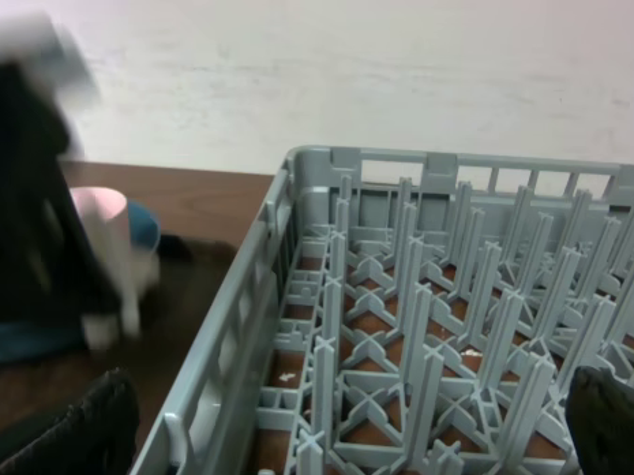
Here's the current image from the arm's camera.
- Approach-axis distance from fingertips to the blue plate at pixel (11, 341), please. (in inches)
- 6.3 inches
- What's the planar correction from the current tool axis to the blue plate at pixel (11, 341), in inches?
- left: 8.5 inches / down: 4.1 inches
